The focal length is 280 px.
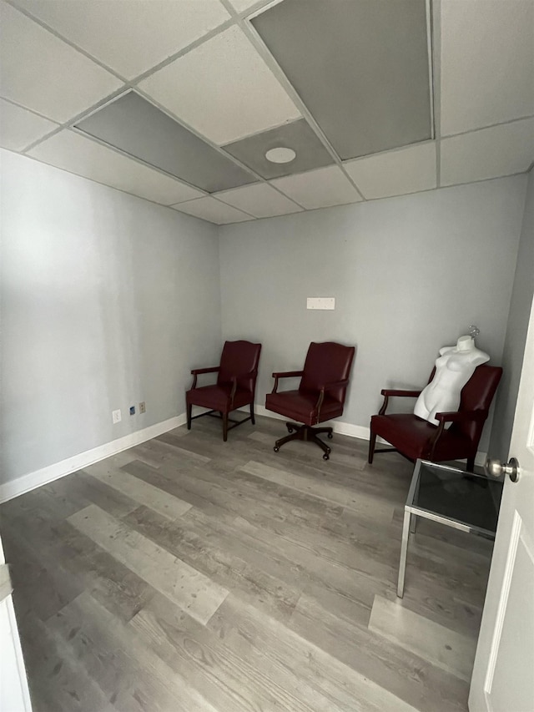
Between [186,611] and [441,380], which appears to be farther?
[441,380]

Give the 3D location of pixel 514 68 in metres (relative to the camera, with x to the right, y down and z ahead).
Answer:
(0.99, -1.15, 1.13)

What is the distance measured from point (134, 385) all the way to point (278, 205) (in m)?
2.23

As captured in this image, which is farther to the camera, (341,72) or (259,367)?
(259,367)

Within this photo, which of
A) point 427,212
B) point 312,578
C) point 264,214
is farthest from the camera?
point 264,214

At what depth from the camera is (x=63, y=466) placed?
225 cm

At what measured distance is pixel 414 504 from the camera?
133 cm

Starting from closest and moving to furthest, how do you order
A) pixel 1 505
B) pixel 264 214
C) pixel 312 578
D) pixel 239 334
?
pixel 312 578
pixel 1 505
pixel 264 214
pixel 239 334

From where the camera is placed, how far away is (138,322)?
270cm

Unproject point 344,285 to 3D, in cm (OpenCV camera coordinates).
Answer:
(77, -70, 283)

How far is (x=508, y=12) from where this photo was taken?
3.07ft

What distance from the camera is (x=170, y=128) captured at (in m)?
1.59

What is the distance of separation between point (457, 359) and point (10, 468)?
3315mm

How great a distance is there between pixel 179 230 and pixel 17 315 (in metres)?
1.69

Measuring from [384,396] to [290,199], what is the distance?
6.51 ft

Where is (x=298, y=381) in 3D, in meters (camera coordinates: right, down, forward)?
(0.36, 0.29, 3.21)

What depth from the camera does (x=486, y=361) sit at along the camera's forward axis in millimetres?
2055

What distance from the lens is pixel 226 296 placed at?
11.7ft

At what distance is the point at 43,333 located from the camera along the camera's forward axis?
2066 mm

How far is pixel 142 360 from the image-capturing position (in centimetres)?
276

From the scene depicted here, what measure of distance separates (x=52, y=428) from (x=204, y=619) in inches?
69.5

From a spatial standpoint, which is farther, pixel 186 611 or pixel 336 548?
pixel 336 548

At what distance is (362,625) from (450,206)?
111 inches
